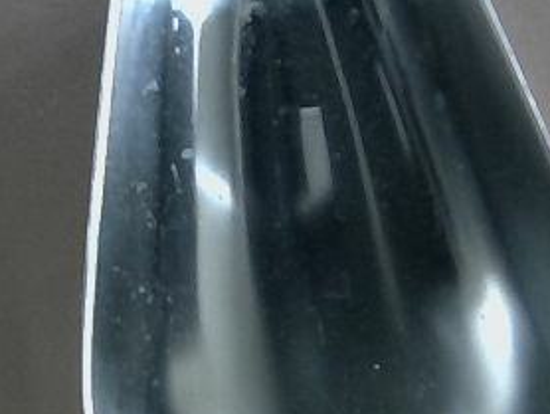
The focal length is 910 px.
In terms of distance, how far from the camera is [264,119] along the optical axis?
20.9 centimetres

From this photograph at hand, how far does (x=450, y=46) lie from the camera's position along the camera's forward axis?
0.21 m

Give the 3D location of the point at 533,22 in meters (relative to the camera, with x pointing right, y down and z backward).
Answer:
(0.058, -0.042, -0.213)

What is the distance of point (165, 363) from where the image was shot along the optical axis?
200 millimetres

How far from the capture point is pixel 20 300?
8.39 inches

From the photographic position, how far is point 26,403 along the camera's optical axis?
212 mm

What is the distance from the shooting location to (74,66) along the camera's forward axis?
0.21 meters

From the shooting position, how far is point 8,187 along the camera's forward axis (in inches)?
8.44

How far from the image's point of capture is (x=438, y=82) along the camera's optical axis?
0.21m

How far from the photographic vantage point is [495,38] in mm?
209
